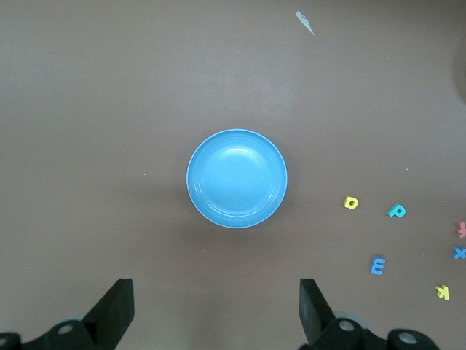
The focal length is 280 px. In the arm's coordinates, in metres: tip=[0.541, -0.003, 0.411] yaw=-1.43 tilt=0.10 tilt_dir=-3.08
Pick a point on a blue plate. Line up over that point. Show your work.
Blue plate: at (237, 179)
Spot straight below the gripper: (231, 170)
Gap right in the picture ≈ 0.011 m
Gap up in the picture ≈ -0.018 m
Picture right, in the arm's axes = (cos(yaw), sin(yaw)) = (cos(-1.43), sin(-1.43)) = (0.140, -0.990)
Picture up, in the arm's axes = (-sin(yaw), cos(yaw)) = (0.990, 0.140)
Move = gap right × picture right + gap up × picture up = 0.011 × (0.140, -0.990) + (-0.018) × (0.990, 0.140) = (-0.016, -0.013) m
New position = tip + move = (0.541, -0.003) + (-0.016, -0.013) = (0.525, -0.016) m
Distance to move = √((-0.016)² + (-0.013)²) = 0.021 m
Lined up before moving (within 0.02 m)? 0.021 ≥ 0.02, so no
